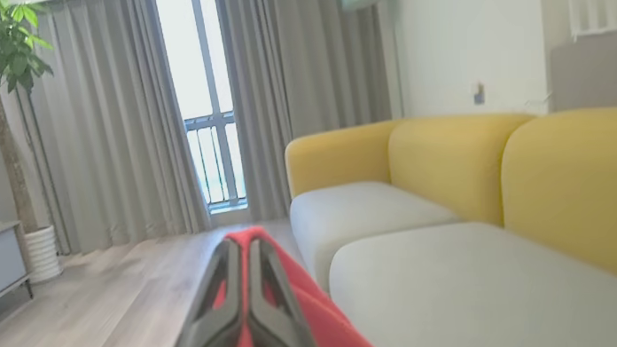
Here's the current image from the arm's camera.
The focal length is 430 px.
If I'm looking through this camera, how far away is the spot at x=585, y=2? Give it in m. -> I'd estimate 1.71 metres.
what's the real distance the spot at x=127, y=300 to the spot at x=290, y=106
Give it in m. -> Best guess: 2.04 metres.
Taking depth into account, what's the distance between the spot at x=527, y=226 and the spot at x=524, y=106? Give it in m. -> ~0.68 metres
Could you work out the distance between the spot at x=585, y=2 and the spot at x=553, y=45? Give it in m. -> Somewhere around 0.16 metres.
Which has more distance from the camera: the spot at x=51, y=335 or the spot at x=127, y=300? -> The spot at x=127, y=300 is further.
